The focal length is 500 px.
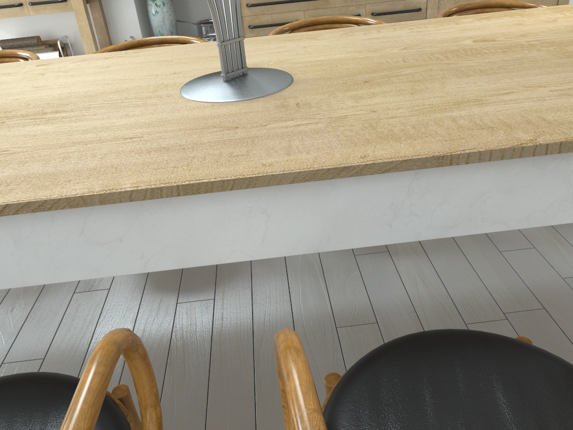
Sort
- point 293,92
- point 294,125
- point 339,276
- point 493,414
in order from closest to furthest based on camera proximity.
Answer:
1. point 493,414
2. point 294,125
3. point 293,92
4. point 339,276

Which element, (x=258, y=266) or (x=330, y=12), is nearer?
(x=258, y=266)

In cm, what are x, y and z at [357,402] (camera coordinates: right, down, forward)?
(11, 30, 74)

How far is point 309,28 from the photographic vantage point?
2224 millimetres

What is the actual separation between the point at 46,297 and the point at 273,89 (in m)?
1.27

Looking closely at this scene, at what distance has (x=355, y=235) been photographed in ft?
2.83

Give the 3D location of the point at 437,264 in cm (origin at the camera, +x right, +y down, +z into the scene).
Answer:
(54, 23, 179)

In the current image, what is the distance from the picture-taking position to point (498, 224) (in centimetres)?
87

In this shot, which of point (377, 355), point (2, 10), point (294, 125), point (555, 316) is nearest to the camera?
point (377, 355)

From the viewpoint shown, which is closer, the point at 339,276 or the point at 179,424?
the point at 179,424

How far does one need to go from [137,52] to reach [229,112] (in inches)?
28.7

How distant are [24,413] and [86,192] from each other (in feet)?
1.19

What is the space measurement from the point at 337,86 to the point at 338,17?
1.27m

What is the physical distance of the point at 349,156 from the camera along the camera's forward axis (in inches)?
30.2

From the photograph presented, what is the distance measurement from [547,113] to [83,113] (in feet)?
2.99

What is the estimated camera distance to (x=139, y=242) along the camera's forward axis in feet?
2.73

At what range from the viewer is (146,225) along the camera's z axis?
32.2 inches

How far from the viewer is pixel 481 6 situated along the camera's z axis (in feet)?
7.34

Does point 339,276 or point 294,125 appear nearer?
point 294,125

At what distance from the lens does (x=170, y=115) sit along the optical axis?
101cm

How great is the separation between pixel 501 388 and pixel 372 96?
1.89ft

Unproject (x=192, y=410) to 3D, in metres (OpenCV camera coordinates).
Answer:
(-0.25, 0.57, 1.33)

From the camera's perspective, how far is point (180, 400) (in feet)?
4.49
